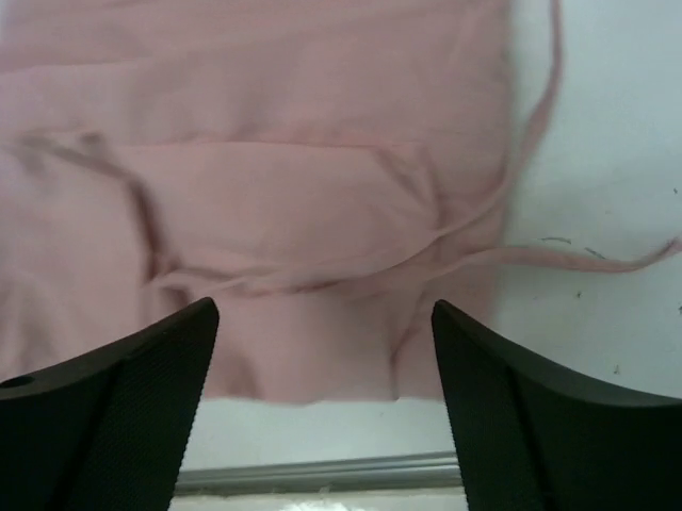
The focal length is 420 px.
- Please tell me the depth of the trailing drawstring at pixel <554, 256> as seen from the camera.
- 23.2 cm.
- Distance of the spot at <429, 116> from the lens?
- 22.2 cm.
- Say the depth of the spot at <637, 416>.
- 4.8 cm.
- Estimate the real-world distance between the spot at <637, 416> and the trailing drawstring at pixel <554, 256>.
- 20.3 cm.
- please estimate depth for the spot at <352, 179>
- 22.8 cm.
- What's the length of the vector from the spot at <575, 368> to the spot at <467, 324>?
- 17.8 cm.
